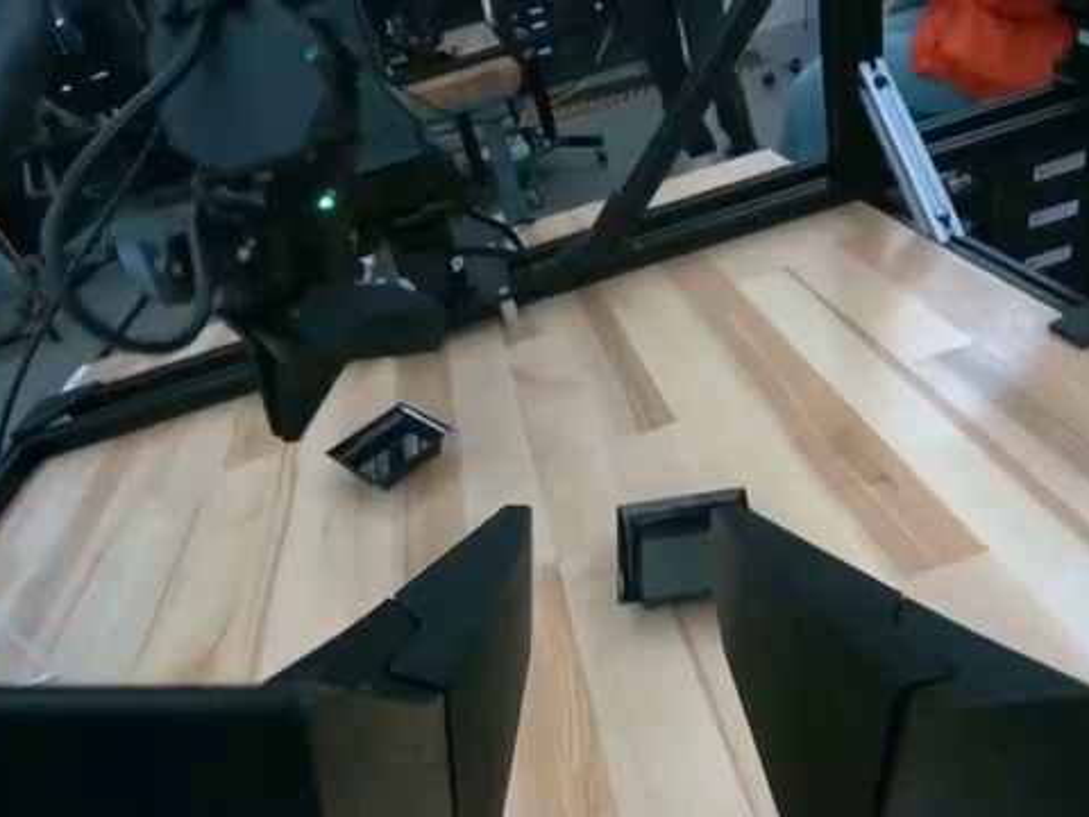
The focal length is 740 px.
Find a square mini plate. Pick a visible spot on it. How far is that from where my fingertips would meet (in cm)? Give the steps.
Where the fingertips would meet: pixel (626, 544), depth: about 11.0 cm
Square mini plate: pixel (395, 443), depth: about 47.1 cm
Forward = object depth - fingertip depth = 47.1 - 11.0 = 36.1 cm
Right of the fingertips: about -11.4 cm
Down from the fingertips: about -0.1 cm
Straight-line distance = sqrt(forward^2 + right^2 + down^2) = sqrt(36.1^2 + (-11.4)^2 + (-0.1)^2) = 37.9 cm
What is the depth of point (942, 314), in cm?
45.0
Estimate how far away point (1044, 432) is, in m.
0.350
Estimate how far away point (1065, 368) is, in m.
0.383
